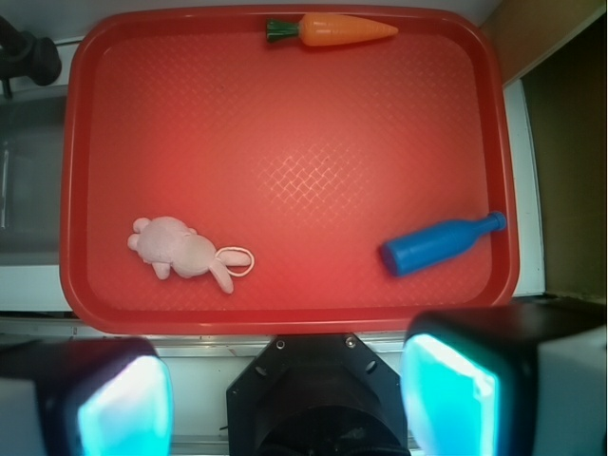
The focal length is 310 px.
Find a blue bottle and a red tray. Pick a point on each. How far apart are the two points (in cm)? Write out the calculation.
Blue bottle: at (440, 244), depth: about 26.1 cm
Red tray: at (284, 142), depth: about 28.5 cm
Gap across the image: about 16.0 cm
Depth gap = 28.5 - 26.1 = 2.4 cm
Distance = sqrt(gap across the image^2 + depth gap^2) = sqrt(16.0^2 + 2.4^2) = 16.2 cm
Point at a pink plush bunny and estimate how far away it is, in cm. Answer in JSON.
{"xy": [184, 252], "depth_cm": 25.7}
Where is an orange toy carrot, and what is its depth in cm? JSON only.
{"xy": [334, 29], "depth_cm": 27.4}
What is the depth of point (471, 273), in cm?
27.8
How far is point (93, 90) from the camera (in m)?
0.286
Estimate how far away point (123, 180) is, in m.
0.280
